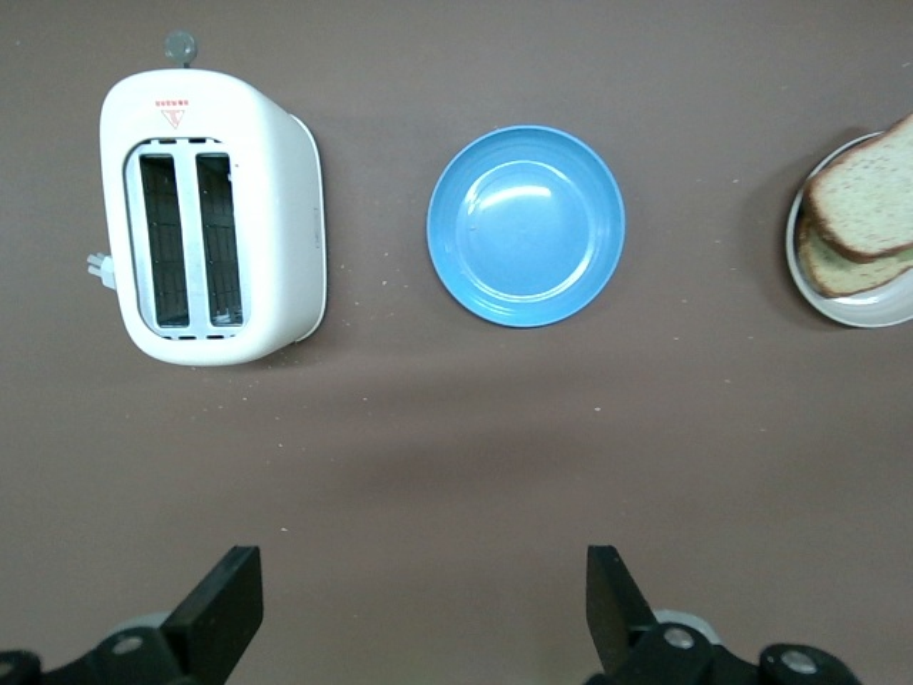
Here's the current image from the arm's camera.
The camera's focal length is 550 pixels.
### The toaster @ (214, 267) or the bread slice @ (860, 199): which one is farther away from the camera?
the bread slice

### The blue plate @ (528, 207) less wide than 33 centimeters? True or false?
true

### What depth would a depth sensor at the camera report for the blue plate @ (528, 207)? Roughly is fine.
56 centimeters

